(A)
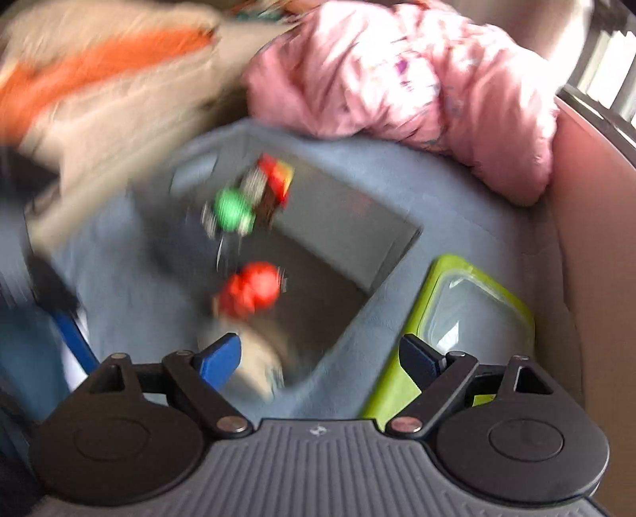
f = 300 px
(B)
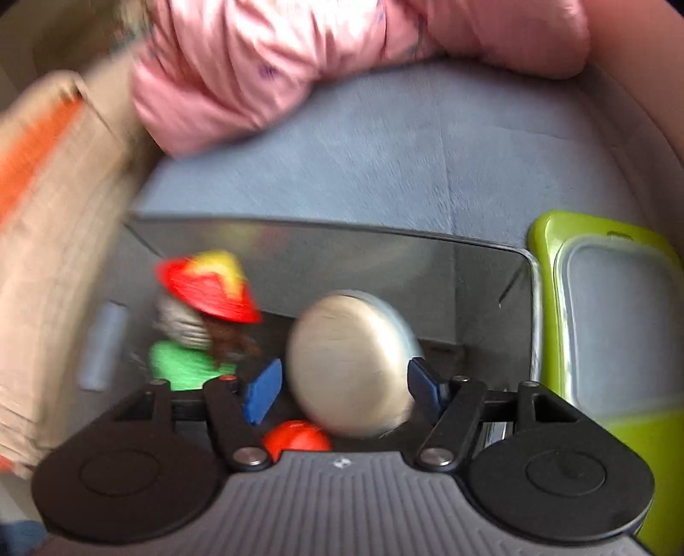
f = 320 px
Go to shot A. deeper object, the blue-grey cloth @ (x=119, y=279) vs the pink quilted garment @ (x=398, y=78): the pink quilted garment
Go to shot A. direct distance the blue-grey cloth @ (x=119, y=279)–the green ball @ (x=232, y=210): 18.8 cm
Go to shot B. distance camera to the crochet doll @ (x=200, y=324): 19.5 cm
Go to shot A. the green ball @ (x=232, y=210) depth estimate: 37.1 cm
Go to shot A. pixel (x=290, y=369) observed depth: 27.9 cm
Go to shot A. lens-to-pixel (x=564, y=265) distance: 42.2 cm
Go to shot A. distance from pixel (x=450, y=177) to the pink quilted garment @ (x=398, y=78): 26.4 cm
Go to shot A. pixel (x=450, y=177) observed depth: 63.1 cm
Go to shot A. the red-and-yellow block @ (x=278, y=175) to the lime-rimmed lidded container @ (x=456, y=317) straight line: 31.0 cm
